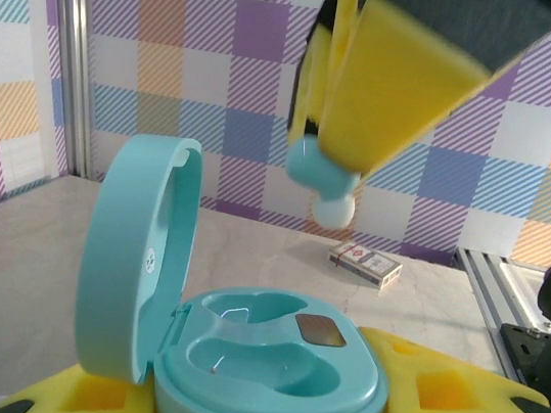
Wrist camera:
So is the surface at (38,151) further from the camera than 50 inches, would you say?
No.
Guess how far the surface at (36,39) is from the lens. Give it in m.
I'd say 0.651 meters.
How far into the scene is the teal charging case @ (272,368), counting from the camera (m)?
The depth is 0.069 meters.
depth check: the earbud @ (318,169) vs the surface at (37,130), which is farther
The surface at (37,130), it's more distant.
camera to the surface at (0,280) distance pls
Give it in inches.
Somewhere near 17.2 inches.
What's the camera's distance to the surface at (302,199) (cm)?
The camera is 73.6 centimeters from the surface at (302,199).
